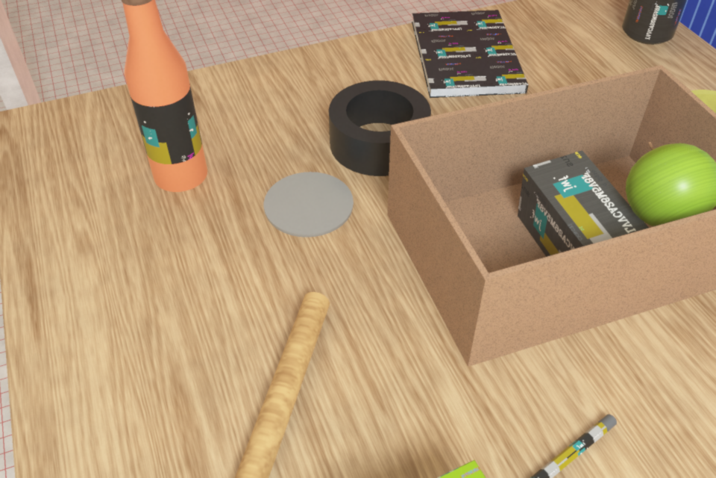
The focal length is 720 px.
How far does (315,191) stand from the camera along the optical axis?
78.4 cm

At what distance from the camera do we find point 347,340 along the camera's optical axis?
25.82 inches

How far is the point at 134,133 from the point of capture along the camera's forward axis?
2.818 feet

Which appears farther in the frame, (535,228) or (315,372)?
(535,228)

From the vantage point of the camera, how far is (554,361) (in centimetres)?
64.0

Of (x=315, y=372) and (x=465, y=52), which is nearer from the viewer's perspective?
(x=315, y=372)

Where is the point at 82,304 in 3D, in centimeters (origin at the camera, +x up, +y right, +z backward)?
(-6.2, -26.2, -68.4)

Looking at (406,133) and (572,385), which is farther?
(406,133)

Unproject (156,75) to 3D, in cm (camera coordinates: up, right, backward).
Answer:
(15.5, -19.1, -68.5)

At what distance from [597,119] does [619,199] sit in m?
0.13

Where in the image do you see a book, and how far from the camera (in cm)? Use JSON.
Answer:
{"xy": [468, 54], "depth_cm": 94.6}

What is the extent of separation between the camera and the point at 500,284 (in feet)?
1.84

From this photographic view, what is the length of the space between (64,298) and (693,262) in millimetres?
584

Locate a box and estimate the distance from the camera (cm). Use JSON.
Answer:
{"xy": [573, 205], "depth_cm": 67.1}

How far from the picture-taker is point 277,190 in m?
0.79

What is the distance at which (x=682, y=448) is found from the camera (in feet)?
1.92

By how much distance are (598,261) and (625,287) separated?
64 millimetres

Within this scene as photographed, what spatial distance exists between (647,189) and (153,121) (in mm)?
471

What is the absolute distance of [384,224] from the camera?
2.479 ft
